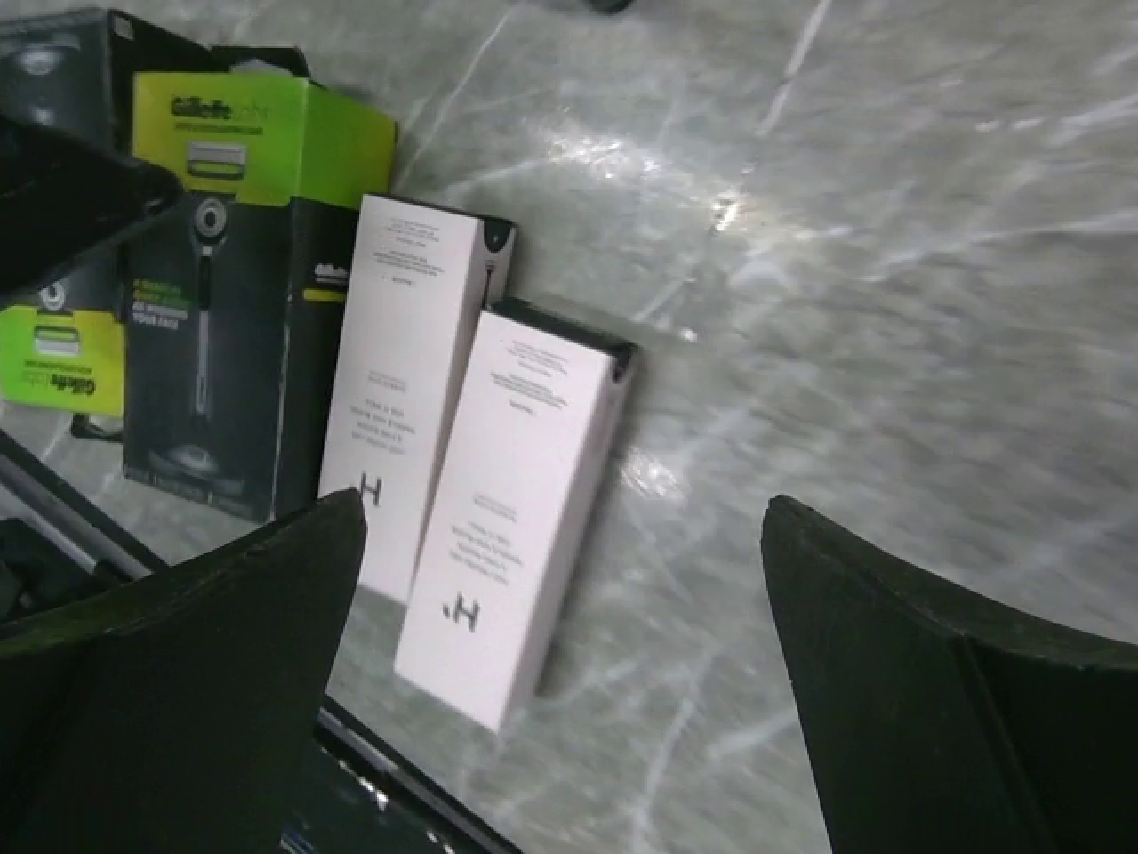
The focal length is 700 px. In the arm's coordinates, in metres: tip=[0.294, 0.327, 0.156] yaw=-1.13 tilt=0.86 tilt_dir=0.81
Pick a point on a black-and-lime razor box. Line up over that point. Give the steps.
Black-and-lime razor box: at (239, 280)
Going straight down, the gripper lands at: (711, 441)
Offset right in the image ≈ -0.184 m
Offset up in the image ≈ 0.065 m
Image right, in the arm's axes = (cos(yaw), sin(yaw)) = (cos(-1.13), sin(-1.13)) = (0.427, -0.904)
Image up, in the arm's axes = (-sin(yaw), cos(yaw)) = (0.904, 0.427)
Move = offset right × image right + offset up × image up = -0.184 × (0.427, -0.904) + 0.065 × (0.904, 0.427) = (-0.020, 0.194) m
New position = tip + move = (0.294, 0.327) + (-0.020, 0.194) = (0.274, 0.521) m
Length of the move = √((-0.020)² + 0.194²) = 0.195 m
Already lined up (within 0.02 m)? 0.195 ≥ 0.02, so no
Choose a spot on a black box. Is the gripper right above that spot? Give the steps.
Black box: at (68, 63)
Going straight down, the gripper lands at: (711, 441)
Offset right in the image ≈ -0.277 m
Offset up in the image ≈ 0.165 m
Image right, in the arm's axes = (cos(yaw), sin(yaw)) = (cos(-1.13), sin(-1.13)) = (0.427, -0.904)
Image up, in the arm's axes = (-sin(yaw), cos(yaw)) = (0.904, 0.427)
Move = offset right × image right + offset up × image up = -0.277 × (0.427, -0.904) + 0.165 × (0.904, 0.427) = (0.031, 0.321) m
New position = tip + move = (0.294, 0.327) + (0.031, 0.321) = (0.325, 0.648) m
Length of the move = √(0.031² + 0.321²) = 0.322 m
Lined up (within 0.02 m)? 0.322 ≥ 0.02, so no
